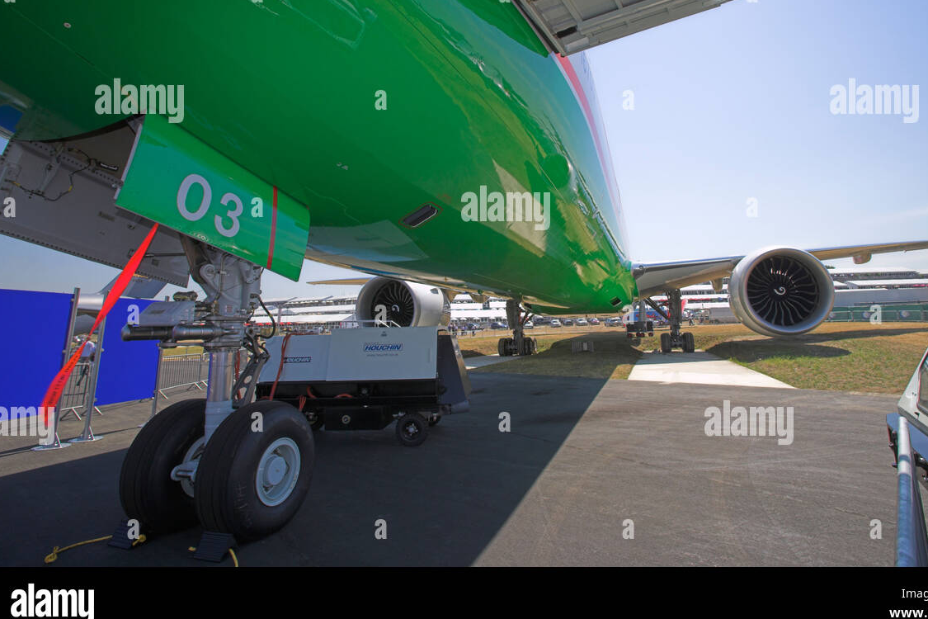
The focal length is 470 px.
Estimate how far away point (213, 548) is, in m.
2.760
